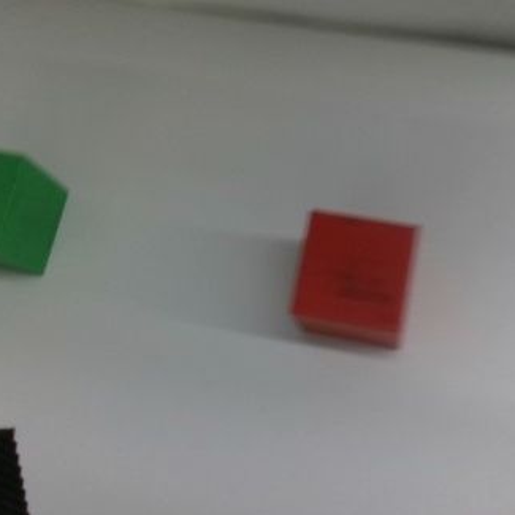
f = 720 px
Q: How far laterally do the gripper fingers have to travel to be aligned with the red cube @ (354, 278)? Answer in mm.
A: 19 mm to the right.
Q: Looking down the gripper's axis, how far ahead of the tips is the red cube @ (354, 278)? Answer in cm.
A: Roughly 19.7 cm.
